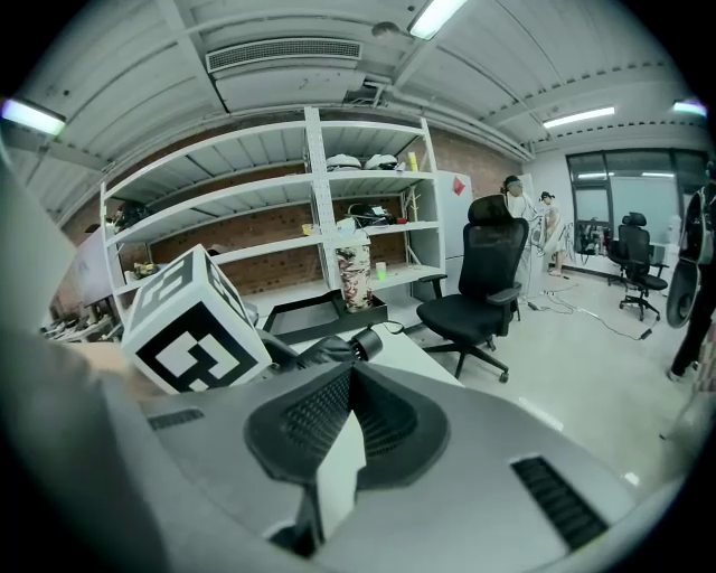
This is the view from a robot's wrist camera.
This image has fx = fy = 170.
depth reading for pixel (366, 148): 139 cm
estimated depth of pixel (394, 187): 149 cm
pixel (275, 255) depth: 160 cm
